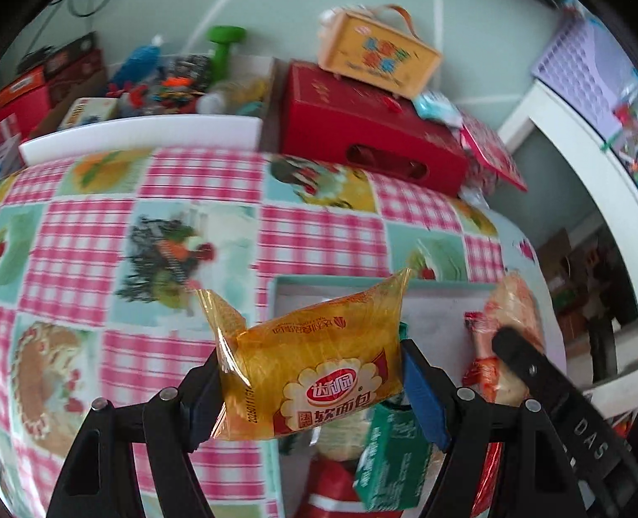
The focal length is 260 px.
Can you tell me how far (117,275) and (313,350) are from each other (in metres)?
0.18

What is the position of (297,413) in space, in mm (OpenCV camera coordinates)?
(-8, 57, 83)

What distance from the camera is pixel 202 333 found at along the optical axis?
0.17 m

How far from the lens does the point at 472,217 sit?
0.32 meters

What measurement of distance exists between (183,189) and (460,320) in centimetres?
30.6

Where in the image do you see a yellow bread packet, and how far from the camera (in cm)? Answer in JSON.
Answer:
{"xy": [315, 365], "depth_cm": 8.8}

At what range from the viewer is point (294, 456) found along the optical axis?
137 mm

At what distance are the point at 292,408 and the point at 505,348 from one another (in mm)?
126

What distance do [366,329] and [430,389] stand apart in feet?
0.12

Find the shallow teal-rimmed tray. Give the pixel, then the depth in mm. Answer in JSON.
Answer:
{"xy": [345, 280], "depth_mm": 193}

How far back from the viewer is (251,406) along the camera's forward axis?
8.1 centimetres

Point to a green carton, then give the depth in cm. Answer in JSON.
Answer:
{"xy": [388, 461], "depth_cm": 10.8}

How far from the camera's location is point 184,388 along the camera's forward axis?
69 mm

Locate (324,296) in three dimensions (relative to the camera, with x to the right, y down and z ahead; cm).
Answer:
(0.5, 3.0, 20.5)

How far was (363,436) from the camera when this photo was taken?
13.3 cm

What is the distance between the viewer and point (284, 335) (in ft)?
0.31

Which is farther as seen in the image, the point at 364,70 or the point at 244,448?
the point at 364,70

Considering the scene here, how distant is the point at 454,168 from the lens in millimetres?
391

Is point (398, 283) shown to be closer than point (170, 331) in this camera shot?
Yes

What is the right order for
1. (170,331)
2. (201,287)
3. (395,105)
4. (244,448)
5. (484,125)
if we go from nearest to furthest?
(244,448)
(170,331)
(201,287)
(395,105)
(484,125)
